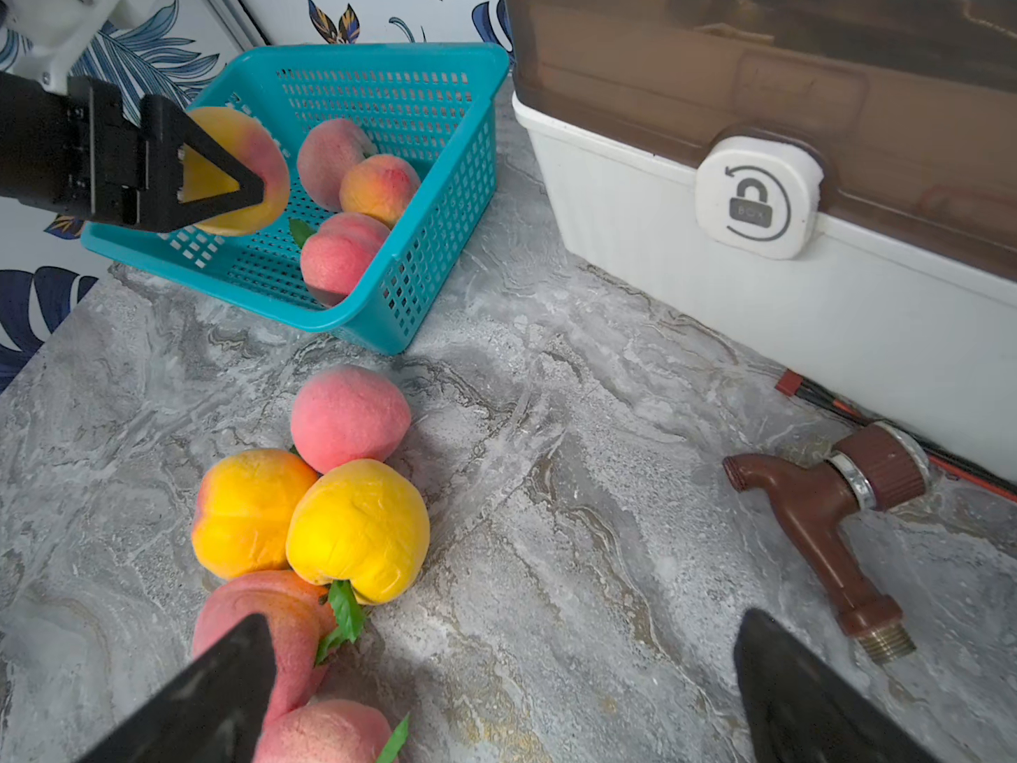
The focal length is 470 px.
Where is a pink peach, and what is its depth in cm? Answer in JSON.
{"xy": [336, 146], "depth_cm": 43.5}
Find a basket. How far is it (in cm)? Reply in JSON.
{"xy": [415, 91], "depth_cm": 43.2}
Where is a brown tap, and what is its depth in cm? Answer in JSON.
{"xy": [876, 473], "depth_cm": 23.2}
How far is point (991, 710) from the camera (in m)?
0.211
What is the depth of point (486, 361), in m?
0.370
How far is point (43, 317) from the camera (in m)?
0.595
